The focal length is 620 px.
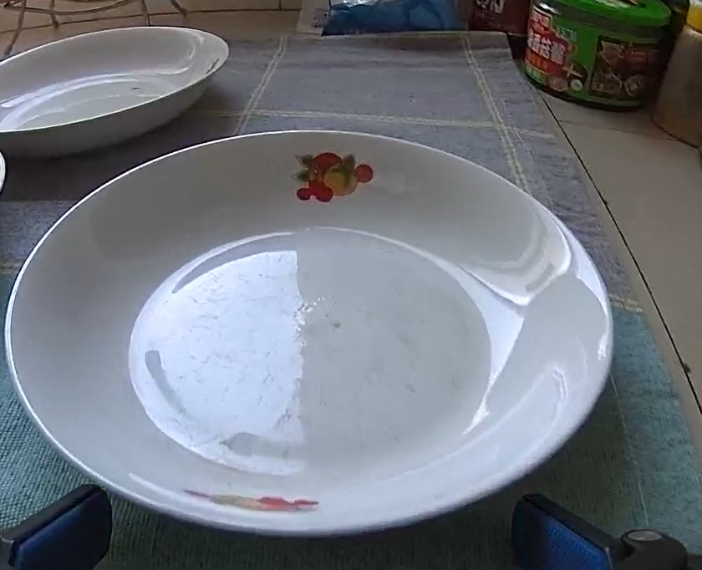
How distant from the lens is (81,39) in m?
0.391

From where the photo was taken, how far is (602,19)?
0.350 meters

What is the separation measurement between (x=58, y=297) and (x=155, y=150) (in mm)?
147

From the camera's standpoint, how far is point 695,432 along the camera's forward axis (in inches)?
7.59

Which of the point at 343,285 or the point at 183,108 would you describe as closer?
the point at 343,285

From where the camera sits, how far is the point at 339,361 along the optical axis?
187mm

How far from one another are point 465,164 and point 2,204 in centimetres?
21.0

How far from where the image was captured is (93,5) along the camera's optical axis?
1.760 feet

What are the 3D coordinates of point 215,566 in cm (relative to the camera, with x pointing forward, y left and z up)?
(13.9, 3.3, -6.8)

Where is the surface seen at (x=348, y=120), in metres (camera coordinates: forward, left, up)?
(0.351, 0.000, 0.094)

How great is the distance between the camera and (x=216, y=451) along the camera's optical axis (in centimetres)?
15.8

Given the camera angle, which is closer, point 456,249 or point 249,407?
point 249,407

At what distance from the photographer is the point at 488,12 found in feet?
1.501

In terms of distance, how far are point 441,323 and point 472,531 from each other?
7.2 centimetres

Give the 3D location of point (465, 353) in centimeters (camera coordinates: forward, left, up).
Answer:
(19.0, -3.5, -2.0)

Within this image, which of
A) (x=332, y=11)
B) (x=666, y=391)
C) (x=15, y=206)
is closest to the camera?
(x=666, y=391)

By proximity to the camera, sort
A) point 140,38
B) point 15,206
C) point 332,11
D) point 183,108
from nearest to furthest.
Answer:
point 15,206, point 183,108, point 140,38, point 332,11

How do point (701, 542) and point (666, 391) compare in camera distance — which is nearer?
point (701, 542)

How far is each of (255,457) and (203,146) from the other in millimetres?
132

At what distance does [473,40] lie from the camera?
451mm

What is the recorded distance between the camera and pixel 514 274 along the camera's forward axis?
20.5 centimetres

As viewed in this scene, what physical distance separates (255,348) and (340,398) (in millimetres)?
32

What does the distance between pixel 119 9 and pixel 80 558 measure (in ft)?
1.877
